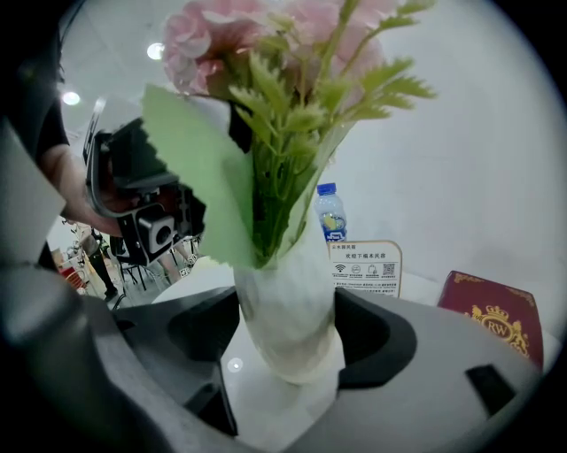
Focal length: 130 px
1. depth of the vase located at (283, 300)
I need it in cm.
6.4 cm
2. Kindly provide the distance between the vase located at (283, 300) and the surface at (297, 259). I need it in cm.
2.3 cm
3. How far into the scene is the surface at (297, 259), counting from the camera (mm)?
64 mm
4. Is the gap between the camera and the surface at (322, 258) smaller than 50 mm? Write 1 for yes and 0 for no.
0
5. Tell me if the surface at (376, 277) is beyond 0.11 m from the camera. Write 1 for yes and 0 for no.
1
